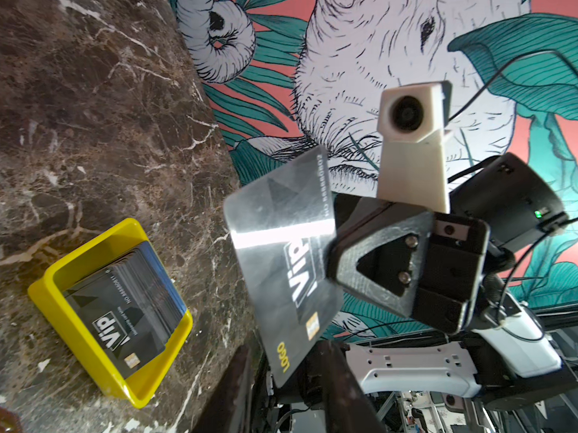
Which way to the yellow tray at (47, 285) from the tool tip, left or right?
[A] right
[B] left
B
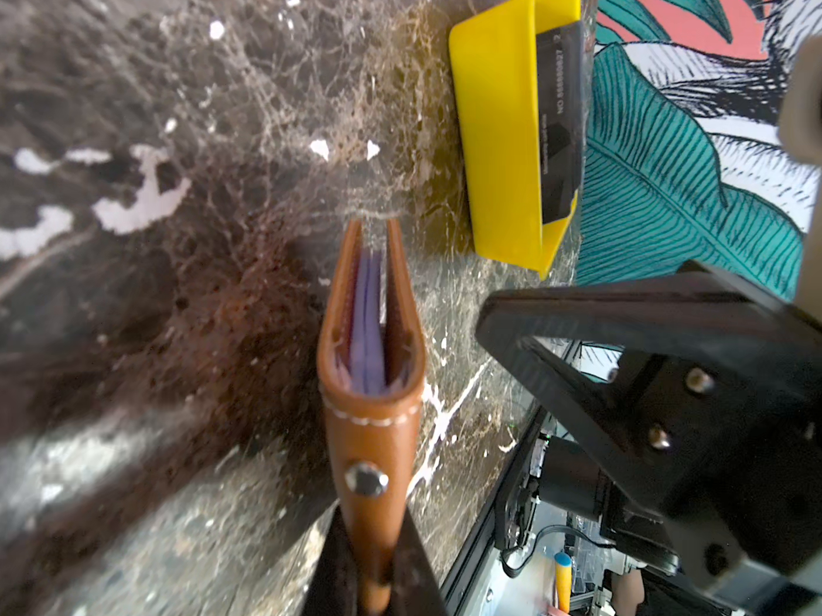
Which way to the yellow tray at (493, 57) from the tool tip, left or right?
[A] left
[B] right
B
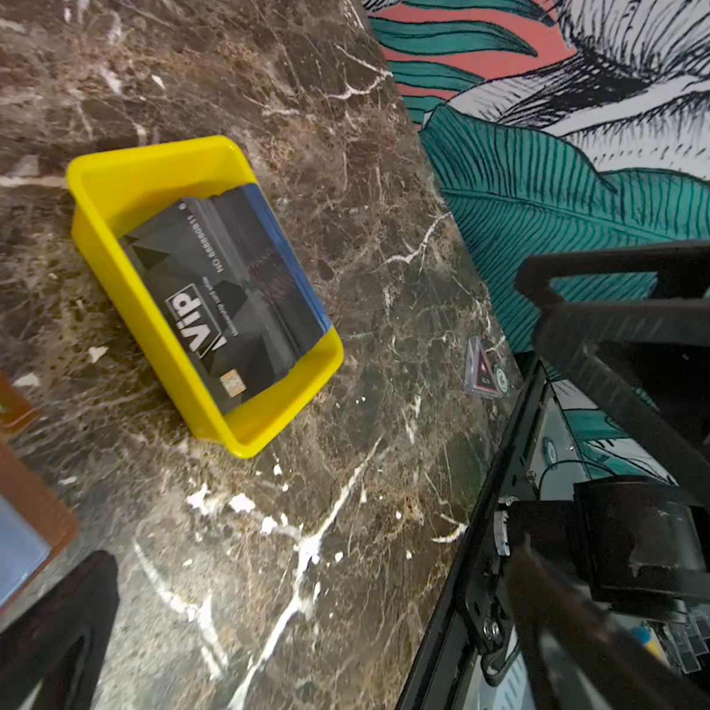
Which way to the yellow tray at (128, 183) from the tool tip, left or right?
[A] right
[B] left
B
